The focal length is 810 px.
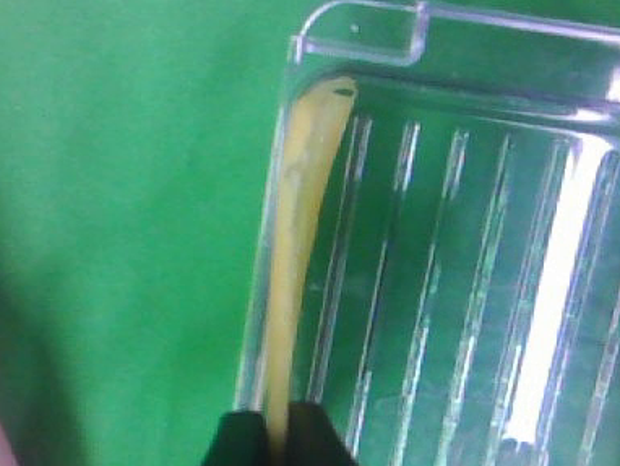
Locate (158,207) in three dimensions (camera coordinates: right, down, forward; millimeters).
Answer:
(-36, -6, 192)

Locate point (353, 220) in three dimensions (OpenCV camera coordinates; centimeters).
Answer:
(1.0, -0.3, 19.4)

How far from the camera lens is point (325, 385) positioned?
0.20m

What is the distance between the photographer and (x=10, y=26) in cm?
18.4

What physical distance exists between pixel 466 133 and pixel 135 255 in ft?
0.27

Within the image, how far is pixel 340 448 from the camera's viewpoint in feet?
0.34

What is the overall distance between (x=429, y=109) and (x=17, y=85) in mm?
96

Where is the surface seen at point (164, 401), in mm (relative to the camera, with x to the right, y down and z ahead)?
(-37, 43, 201)

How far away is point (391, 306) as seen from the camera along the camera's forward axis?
0.20 m

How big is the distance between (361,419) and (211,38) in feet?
0.33

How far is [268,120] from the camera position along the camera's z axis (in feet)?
0.62

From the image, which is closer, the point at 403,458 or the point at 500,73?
the point at 500,73

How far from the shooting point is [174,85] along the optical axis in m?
0.19

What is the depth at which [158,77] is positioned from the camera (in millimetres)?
187

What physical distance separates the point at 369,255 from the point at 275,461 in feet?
0.29

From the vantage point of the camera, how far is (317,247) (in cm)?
19.5

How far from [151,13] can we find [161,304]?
6.8 centimetres

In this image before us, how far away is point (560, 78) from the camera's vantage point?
0.19 metres

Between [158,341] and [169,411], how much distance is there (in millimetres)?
19
